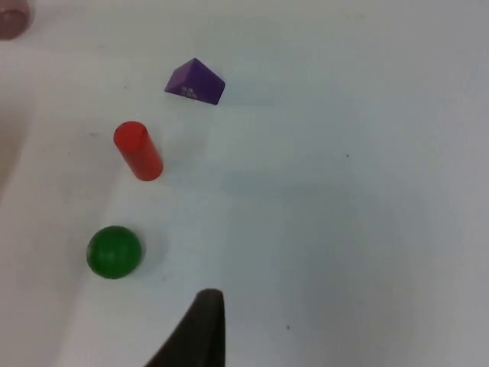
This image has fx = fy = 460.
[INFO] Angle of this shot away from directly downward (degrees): 27
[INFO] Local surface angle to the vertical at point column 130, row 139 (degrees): 85
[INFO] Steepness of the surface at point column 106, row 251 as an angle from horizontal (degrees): 19
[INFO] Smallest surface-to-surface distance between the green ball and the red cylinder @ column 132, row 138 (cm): 6
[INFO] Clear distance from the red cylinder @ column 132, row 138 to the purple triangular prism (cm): 7
